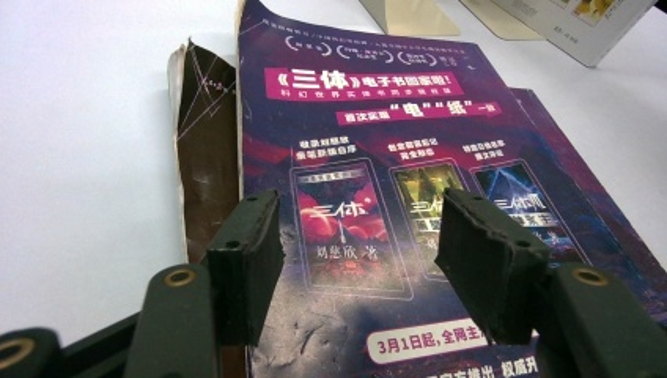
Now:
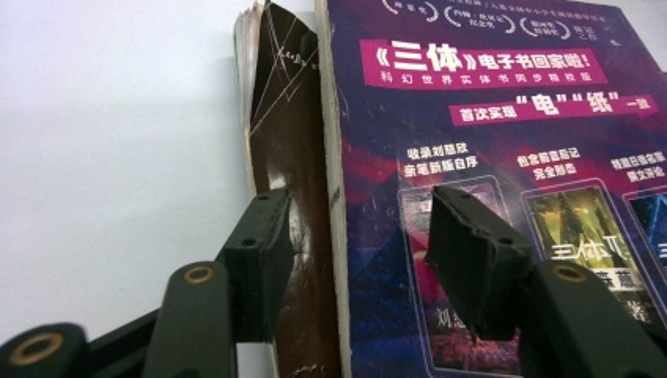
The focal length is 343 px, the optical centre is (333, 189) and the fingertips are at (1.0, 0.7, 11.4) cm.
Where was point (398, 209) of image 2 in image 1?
[289, 180]
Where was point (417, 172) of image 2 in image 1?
[307, 156]
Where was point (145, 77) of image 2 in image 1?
[95, 106]
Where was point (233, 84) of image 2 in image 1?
[168, 107]
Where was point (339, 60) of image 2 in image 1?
[245, 81]
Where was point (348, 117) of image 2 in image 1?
[250, 119]
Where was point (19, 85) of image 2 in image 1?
out of view
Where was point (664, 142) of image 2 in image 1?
[505, 133]
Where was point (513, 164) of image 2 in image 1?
[385, 150]
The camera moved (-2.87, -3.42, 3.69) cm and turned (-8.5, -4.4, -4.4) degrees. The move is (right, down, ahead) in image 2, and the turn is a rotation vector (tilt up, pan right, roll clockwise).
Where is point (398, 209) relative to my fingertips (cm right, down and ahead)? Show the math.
In image 1: (289, 180)
Lens distortion: small
Corrected for the turn = (289, 180) rotated by (8.5, 4.4, 4.4) degrees = (318, 126)
Parallax in y = 126 − 209 = -83 px
Pixels from centre = 126 − 189 = -63 px
Depth = (focal length × move down − pixels from centre × move ahead) ÷ parallax = (343 × (-3.42) − (-63) × 3.69) ÷ (-83) = (-1173.06 − (-232.47)) ÷ (-83) = -940.59 ÷ (-83) = 11.3 cm
Right of the camera = (x − centre x) × depth ÷ focal length = (398 − 333) × 11.3 ÷ 343 = 2.1 cm
Down from the camera = (y − centre y) × depth ÷ focal length = (209 − 189) × 11.3 ÷ 343 = 0.7 cm
Offset = (right, down, depth) − fingertips = (2.1, 0.7, 11.3) − (1.0, 0.7, 11.4) = (1.1, 0.0, -0.1) cm
Would closing now pinch that exact spot? yes
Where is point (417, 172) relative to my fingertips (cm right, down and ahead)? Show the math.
In image 1: (307, 156)
Lens distortion: small
Corrected for the turn = (307, 156) rotated by (8.5, 4.4, 4.4) degrees = (338, 103)
Parallax in x = 338 − 417 = -79 px
Pixels from centre = 338 − 333 = 5 px
Depth = (focal length × move right − pixels from centre × move ahead) ÷ parallax = (343 × (-2.87) − 5 × 3.69) ÷ (-79) = (-984.41 − 18.45) ÷ (-79) = -1002.86 ÷ (-79) = 12.7 cm
Right of the camera = (x − centre x) × depth ÷ focal length = (417 − 333) × 12.7 ÷ 343 = 3.1 cm
Down from the camera = (y − centre y) × depth ÷ focal length = (172 − 189) × 12.7 ÷ 343 = -0.6 cm
Offset = (right, down, depth) − fingertips = (3.1, -0.6, 12.7) − (1.0, 0.7, 11.4) = (2.1, -1.3, 1.3) cm
Would closing now pinch that exact spot? no
